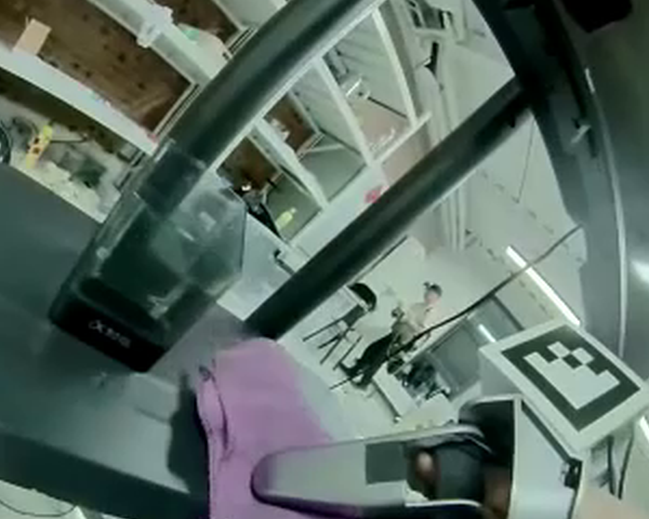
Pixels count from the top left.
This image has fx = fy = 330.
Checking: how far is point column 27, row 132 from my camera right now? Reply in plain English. Point column 27, row 132 appears at a camera distance of 1248 mm.
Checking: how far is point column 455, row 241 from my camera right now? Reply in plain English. Point column 455, row 241 appears at a camera distance of 5651 mm.
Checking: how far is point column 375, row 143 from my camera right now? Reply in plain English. Point column 375, row 143 appears at a camera distance of 2476 mm.
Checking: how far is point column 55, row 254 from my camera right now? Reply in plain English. Point column 55, row 254 appears at a camera distance of 165 mm.
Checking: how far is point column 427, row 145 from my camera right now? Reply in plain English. Point column 427, row 145 appears at a camera distance of 4033 mm.
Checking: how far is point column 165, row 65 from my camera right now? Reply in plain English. Point column 165, row 65 appears at a camera distance of 1770 mm.
